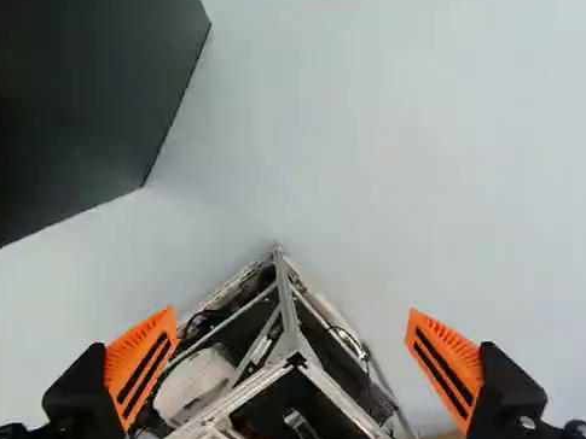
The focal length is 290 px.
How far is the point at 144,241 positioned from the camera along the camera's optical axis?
869mm

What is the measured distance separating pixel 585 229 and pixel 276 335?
1.219 meters

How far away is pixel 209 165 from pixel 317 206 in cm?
33.8

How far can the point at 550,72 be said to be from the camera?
882mm

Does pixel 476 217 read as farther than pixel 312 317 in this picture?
Yes

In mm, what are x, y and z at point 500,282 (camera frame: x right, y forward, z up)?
(769, 1032, -235)

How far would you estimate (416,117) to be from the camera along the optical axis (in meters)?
0.874

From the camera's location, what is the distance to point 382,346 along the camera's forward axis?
41.01 inches

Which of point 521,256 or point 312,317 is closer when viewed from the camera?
point 312,317

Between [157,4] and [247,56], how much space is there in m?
0.320

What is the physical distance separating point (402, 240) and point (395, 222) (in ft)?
0.232

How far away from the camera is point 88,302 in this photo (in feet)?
2.919

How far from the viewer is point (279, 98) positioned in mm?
825

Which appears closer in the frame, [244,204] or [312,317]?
[312,317]

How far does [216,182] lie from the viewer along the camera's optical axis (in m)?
0.858

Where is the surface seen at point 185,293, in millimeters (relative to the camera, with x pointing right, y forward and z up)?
(-358, 928, -248)

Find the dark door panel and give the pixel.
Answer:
(40, 87)

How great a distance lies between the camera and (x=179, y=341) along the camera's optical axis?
863mm
